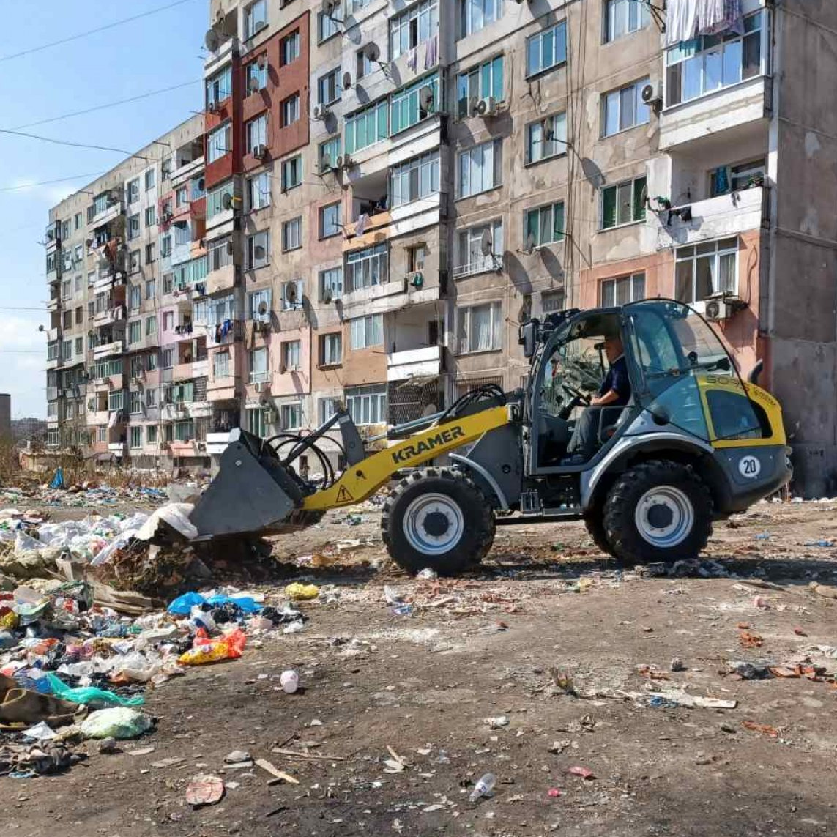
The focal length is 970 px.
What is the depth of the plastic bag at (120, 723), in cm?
507.0
